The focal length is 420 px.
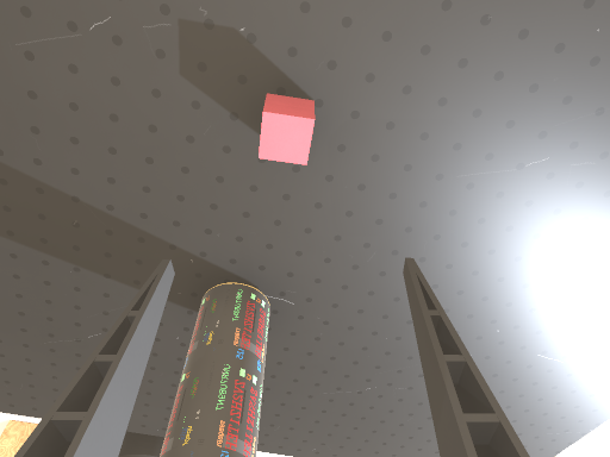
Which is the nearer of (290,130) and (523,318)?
(290,130)

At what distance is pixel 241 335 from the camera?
0.276m

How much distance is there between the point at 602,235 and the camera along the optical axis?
28.7cm

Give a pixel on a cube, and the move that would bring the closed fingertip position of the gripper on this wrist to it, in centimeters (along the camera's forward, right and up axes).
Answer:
(286, 129), offset (6.7, -0.3, 6.4)

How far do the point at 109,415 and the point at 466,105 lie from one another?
0.725 feet

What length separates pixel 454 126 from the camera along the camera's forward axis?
24.0cm

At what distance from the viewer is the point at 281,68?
22.1cm

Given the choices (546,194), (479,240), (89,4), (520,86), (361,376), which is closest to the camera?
(89,4)

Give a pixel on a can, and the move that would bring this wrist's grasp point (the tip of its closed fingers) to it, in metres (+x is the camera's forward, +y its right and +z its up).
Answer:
[222,377], offset (0.101, -0.043, -0.075)

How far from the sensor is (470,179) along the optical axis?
0.261 meters

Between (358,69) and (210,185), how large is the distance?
0.113m

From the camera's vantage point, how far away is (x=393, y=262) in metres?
0.303

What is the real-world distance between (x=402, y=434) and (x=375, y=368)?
12.8cm

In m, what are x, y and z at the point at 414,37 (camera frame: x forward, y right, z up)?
(0.211, 0.055, 0.096)

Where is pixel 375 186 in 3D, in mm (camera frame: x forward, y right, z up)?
(264, 45, 27)

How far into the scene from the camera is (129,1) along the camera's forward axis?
20.2 centimetres

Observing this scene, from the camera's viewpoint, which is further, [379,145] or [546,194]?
[546,194]

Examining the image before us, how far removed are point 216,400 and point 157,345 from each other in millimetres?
148

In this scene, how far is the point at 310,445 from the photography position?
47.0 centimetres
